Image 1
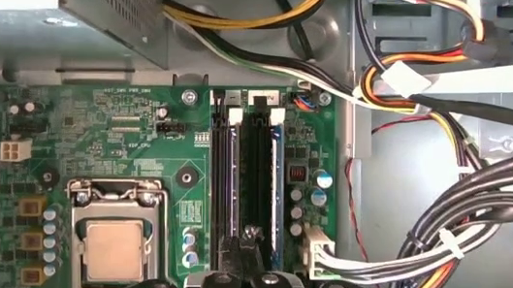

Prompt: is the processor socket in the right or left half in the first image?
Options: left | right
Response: left

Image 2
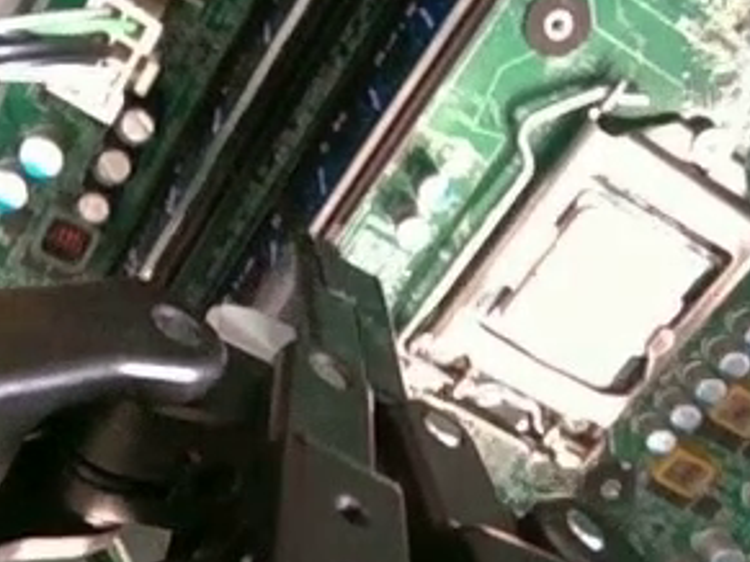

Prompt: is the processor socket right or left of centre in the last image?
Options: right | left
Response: right

